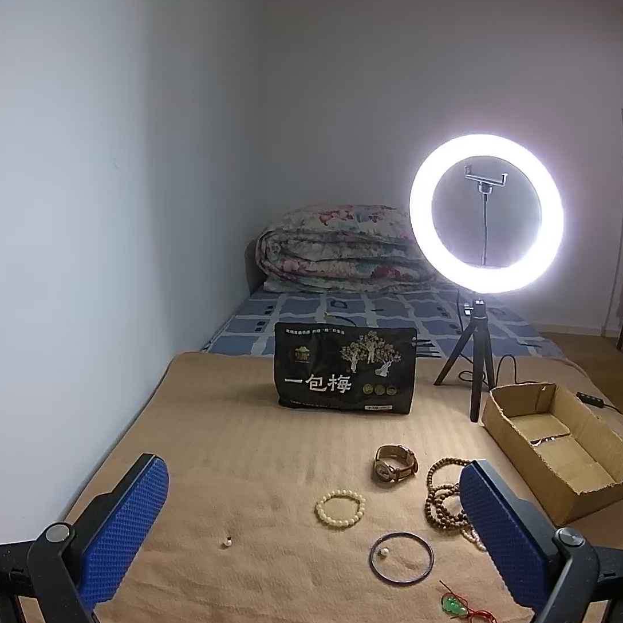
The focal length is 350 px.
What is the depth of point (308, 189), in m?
1.594
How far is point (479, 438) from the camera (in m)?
0.518
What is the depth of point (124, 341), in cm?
56.1
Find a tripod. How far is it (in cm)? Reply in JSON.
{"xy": [481, 366], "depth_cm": 56.6}
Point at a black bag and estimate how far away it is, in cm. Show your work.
Position in the image: (326, 366)
Edge pixels: (274, 363), (415, 371)
Size in the image = sqrt((415 - 274)^2 + (371 - 363)^2) = 141 px
Actual size ≈ 23.6 cm
Distance = focal length * actual size / size in the image = 350 * 23.6 / 141 = 58.6 cm
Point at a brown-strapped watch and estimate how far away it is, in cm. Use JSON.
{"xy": [386, 472], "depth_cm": 44.7}
